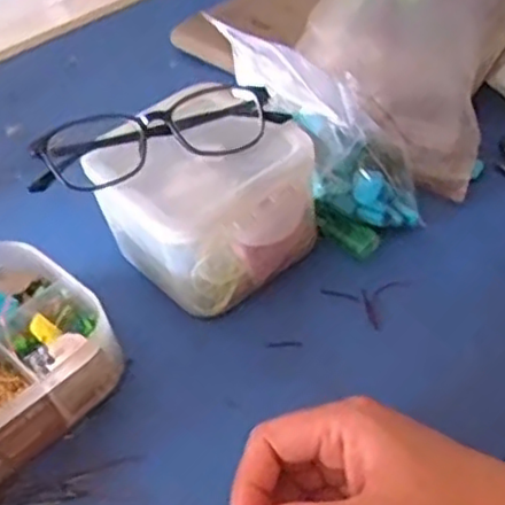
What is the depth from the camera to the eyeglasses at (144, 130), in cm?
41.2
